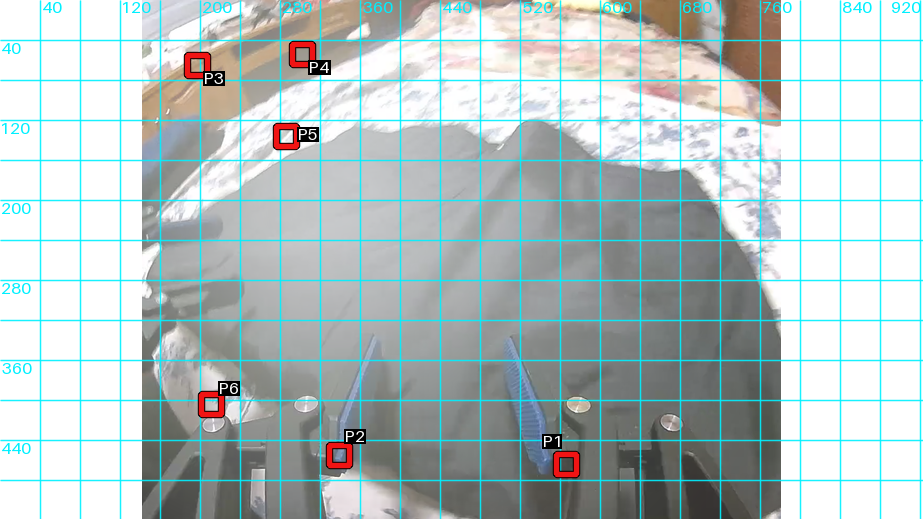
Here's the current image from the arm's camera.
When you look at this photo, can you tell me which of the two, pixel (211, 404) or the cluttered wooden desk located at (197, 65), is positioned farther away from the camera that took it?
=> the cluttered wooden desk located at (197, 65)
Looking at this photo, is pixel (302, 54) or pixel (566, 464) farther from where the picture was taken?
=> pixel (302, 54)
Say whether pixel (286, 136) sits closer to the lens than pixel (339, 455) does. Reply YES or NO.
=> NO
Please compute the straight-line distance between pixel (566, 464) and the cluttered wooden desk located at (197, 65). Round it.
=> 1.38 m
